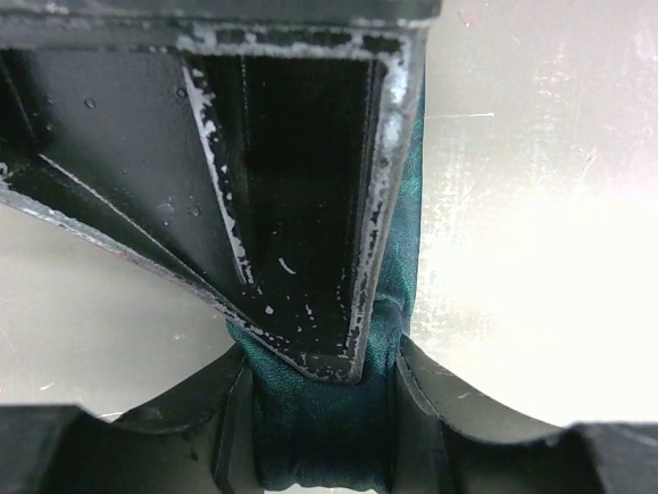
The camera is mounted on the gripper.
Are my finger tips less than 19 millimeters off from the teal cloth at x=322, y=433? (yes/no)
No
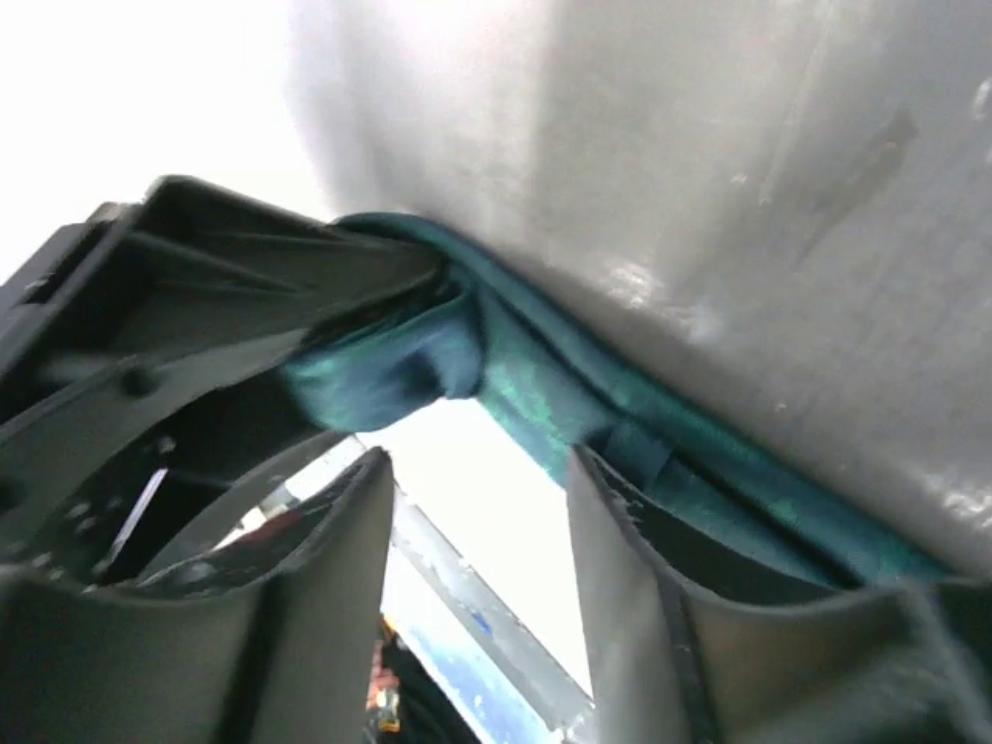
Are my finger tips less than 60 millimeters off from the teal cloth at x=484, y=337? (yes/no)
Yes
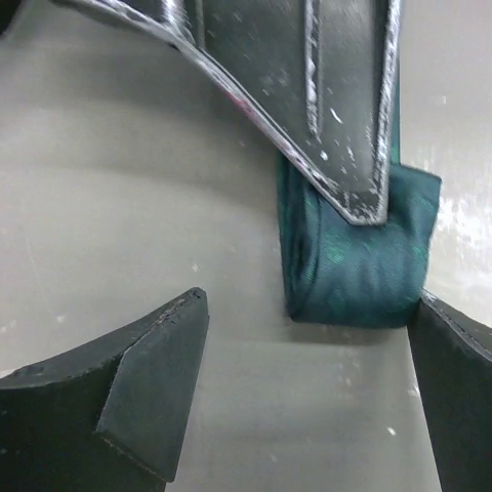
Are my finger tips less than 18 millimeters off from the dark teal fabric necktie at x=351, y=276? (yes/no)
No
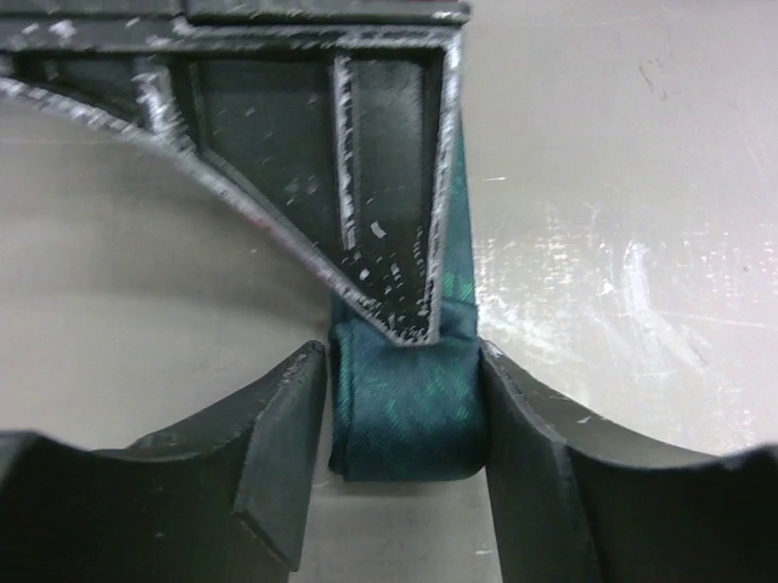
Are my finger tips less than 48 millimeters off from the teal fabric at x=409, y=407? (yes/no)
Yes
